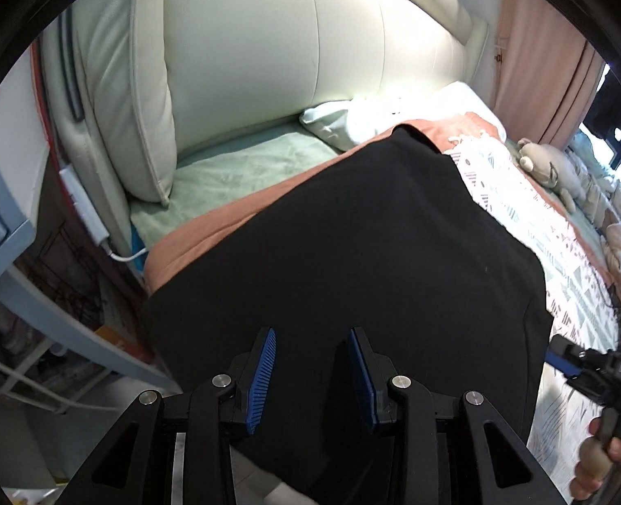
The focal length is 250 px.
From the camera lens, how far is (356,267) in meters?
0.14

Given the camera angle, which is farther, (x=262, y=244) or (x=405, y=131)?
(x=405, y=131)

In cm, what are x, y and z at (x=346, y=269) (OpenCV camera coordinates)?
(1.9, 0.9, 13.2)

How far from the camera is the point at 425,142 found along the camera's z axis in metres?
0.25

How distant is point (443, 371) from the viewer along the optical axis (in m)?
0.11

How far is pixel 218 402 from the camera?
0.06 metres

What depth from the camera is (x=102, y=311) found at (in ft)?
1.17

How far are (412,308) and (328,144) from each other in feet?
1.18

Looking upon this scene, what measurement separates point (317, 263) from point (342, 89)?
0.41 metres

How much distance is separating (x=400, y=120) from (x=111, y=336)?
2.148ft

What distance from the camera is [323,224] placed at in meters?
0.15

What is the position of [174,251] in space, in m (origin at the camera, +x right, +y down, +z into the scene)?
(-0.100, -0.002, 0.165)

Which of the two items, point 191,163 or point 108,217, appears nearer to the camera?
point 108,217

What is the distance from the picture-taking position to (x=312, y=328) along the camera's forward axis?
0.11 metres

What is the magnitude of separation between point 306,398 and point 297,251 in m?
0.07

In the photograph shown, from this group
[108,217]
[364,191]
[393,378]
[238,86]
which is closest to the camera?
[393,378]

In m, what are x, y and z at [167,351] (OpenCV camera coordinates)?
(-0.065, 0.044, 0.094)

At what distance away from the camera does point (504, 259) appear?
0.554 ft

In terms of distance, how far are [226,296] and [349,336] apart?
0.196 feet

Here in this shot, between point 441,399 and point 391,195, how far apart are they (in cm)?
14.2

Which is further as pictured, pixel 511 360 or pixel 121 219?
pixel 121 219

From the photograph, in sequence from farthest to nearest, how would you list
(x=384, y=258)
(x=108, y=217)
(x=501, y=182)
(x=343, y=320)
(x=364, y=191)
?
(x=501, y=182)
(x=108, y=217)
(x=364, y=191)
(x=384, y=258)
(x=343, y=320)

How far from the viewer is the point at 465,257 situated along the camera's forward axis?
15.7 cm
